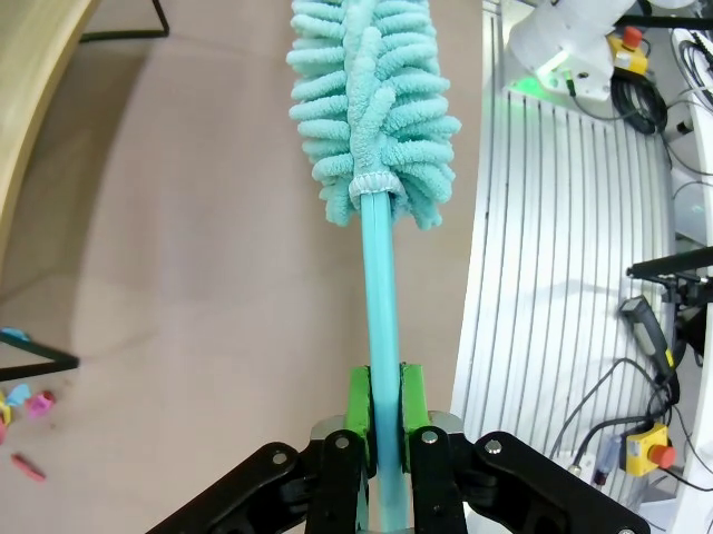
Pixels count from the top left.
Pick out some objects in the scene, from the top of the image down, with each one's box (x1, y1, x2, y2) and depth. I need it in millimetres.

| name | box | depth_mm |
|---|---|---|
| pink toy | [26, 390, 56, 418] | 333 |
| yellow toy piece | [626, 423, 675, 476] | 512 |

